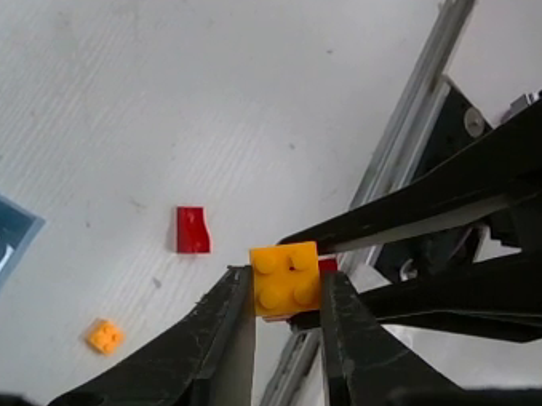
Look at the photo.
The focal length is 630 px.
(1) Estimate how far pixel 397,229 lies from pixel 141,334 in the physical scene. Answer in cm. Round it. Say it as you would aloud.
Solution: Twenty-nine centimetres.
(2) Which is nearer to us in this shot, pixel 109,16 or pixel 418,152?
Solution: Pixel 109,16.
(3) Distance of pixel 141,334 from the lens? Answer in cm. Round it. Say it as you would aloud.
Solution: Forty-one centimetres.
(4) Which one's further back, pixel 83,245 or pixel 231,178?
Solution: Pixel 231,178.
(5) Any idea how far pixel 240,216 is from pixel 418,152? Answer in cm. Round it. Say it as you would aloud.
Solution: Nineteen centimetres.
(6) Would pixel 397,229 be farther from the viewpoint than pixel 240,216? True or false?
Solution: False.
